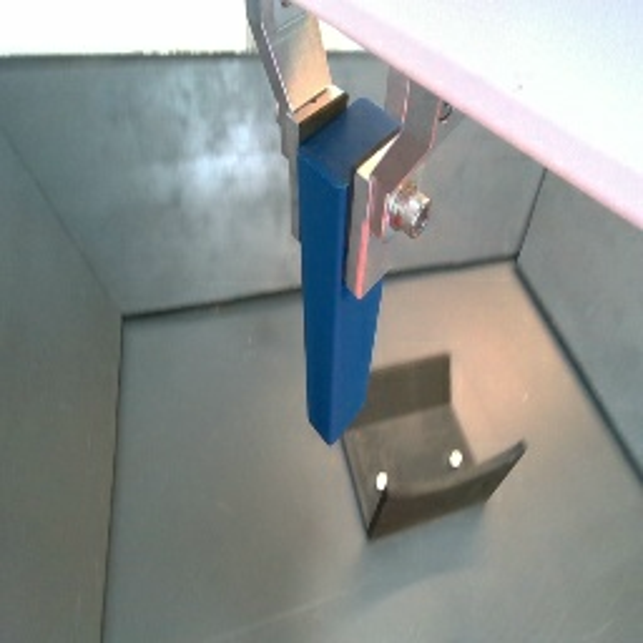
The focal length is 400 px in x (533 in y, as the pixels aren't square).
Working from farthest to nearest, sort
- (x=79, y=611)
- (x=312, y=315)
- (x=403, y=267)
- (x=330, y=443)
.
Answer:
(x=403, y=267)
(x=79, y=611)
(x=330, y=443)
(x=312, y=315)

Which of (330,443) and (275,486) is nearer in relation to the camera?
(330,443)

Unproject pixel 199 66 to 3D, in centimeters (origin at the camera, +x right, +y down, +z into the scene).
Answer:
(-12.3, -20.8, 42.1)

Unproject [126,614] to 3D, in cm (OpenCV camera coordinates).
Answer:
(-14.0, 16.2, 29.0)

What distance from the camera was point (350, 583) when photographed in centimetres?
31.6

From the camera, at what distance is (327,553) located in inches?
12.83

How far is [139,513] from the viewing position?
1.075 feet

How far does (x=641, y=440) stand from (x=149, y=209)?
540 mm

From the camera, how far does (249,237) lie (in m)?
0.448

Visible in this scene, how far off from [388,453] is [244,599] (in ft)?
0.511

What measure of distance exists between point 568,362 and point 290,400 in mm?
329

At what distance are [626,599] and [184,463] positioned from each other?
38.8 cm

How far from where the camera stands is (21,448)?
282 mm

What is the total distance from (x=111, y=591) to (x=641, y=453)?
1.624 feet

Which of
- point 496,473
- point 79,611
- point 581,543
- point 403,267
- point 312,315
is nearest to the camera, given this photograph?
point 312,315

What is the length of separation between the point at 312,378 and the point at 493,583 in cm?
23.9

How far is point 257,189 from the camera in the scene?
445 mm

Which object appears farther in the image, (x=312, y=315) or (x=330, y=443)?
(x=330, y=443)

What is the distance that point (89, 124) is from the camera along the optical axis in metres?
0.399

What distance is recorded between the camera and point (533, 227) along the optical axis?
1.724 ft

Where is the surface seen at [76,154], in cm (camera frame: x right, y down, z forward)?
(-24.3, -13.1, 39.9)

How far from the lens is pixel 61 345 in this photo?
344 mm

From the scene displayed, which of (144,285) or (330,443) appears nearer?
(330,443)
